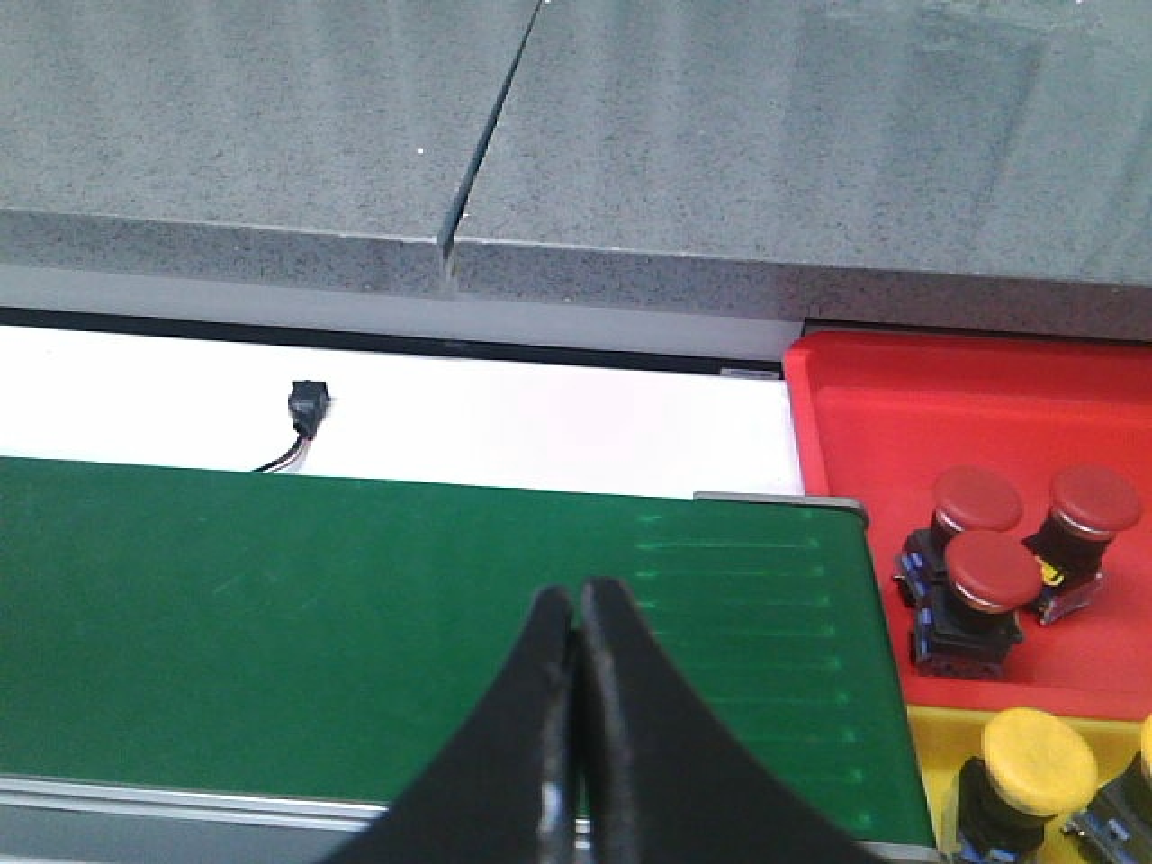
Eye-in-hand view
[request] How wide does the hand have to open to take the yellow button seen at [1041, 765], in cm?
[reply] 3.7 cm.
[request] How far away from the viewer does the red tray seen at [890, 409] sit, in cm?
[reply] 55.4 cm.
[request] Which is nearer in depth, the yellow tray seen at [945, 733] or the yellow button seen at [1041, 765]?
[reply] The yellow button.
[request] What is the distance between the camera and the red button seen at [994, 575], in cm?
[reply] 36.5 cm.
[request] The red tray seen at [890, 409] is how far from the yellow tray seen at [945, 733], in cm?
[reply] 22.9 cm.
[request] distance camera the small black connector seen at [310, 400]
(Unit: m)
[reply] 0.534 m.
